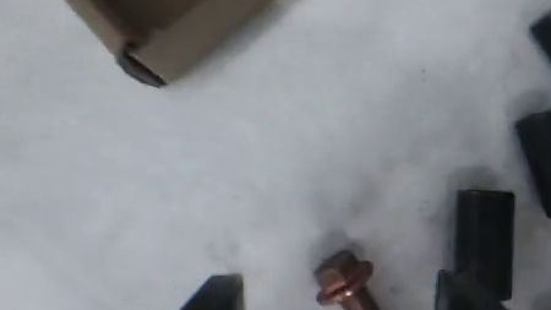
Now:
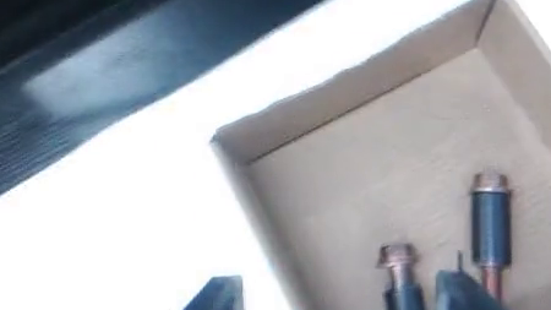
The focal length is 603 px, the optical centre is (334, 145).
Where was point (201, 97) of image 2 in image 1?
out of view
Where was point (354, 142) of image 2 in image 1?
out of view
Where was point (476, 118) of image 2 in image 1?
out of view
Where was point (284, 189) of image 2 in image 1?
out of view
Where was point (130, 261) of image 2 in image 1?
out of view
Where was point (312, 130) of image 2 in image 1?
out of view
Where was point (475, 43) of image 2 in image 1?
out of view
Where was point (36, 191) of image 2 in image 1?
out of view
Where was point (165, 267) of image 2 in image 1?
out of view
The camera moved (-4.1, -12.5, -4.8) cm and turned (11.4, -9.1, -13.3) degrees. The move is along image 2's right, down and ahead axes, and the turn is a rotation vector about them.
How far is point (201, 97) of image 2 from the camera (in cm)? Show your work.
In image 1: out of view, so can't triangulate
Depth ≈ 32.1 cm
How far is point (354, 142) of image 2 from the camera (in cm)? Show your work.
In image 1: out of view, so can't triangulate
Depth ≈ 29.9 cm
